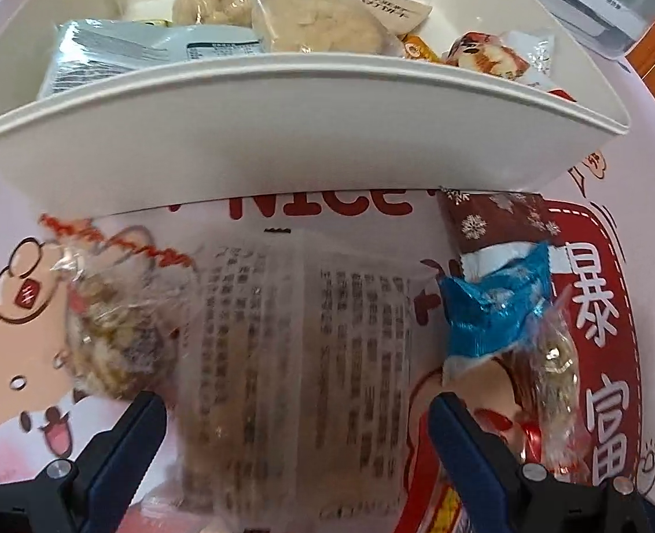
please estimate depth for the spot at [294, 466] Depth: 9.4 centimetres.
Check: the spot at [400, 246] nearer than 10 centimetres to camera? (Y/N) N
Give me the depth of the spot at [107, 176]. Close to 12.0 centimetres.
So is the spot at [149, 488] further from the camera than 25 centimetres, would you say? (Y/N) N
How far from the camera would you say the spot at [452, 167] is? About 16.1 centimetres.
